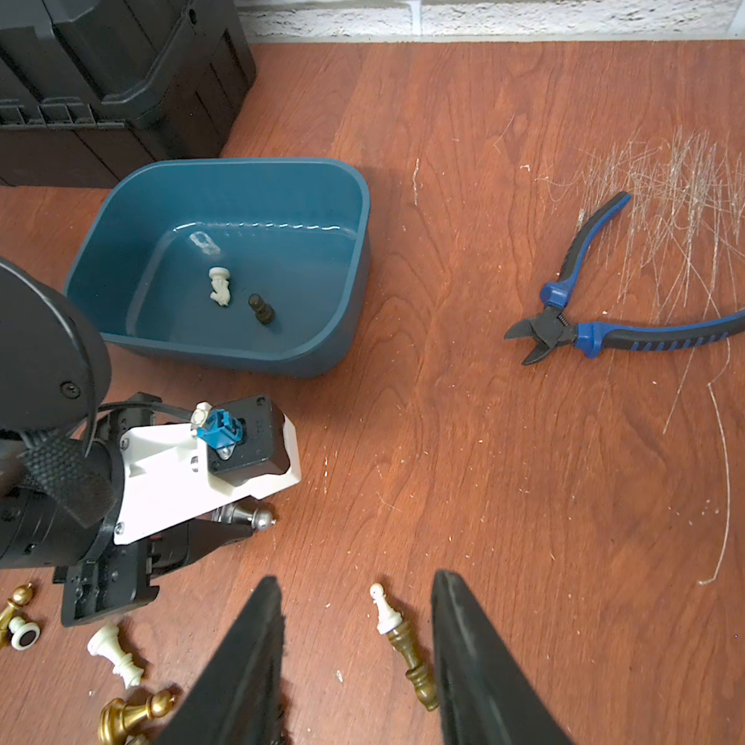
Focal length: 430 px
Q1. Suppose someone pokes the white pawn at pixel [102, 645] so it slides left in the picture; does it go away from the centre or toward the centre of the frame?
A1. Away from the centre.

Q2. A hand reaching in from which edge of the photo is more likely to knock the white pawn, right or left?
A2. Left.

